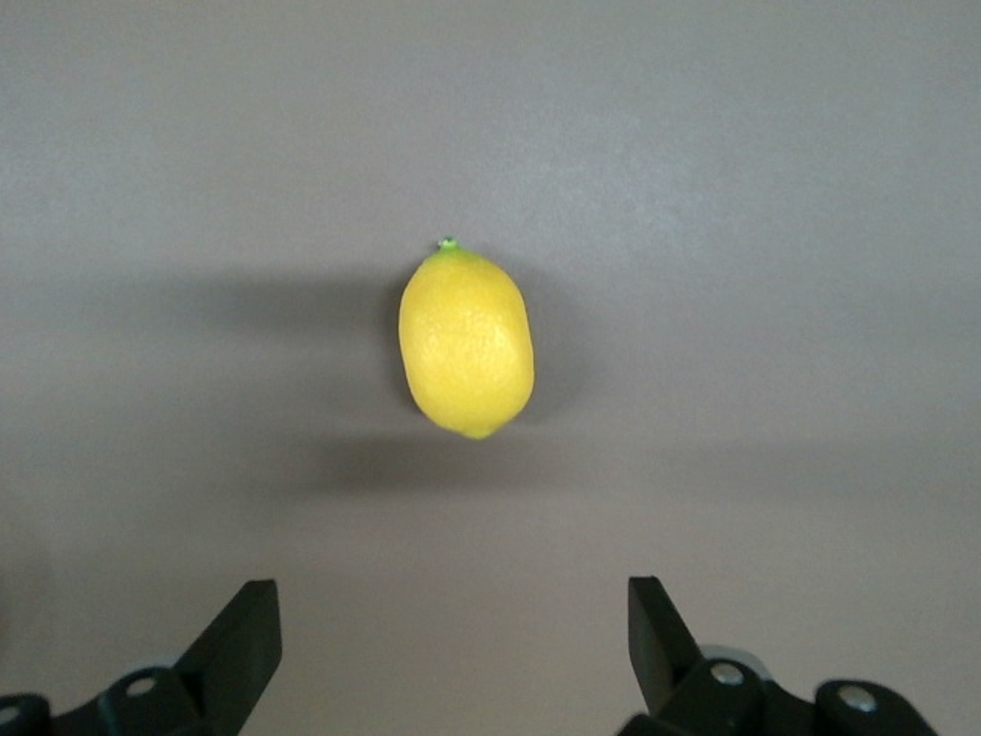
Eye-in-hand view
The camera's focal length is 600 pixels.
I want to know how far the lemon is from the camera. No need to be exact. approx. 253 millimetres
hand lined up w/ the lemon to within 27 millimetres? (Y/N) N
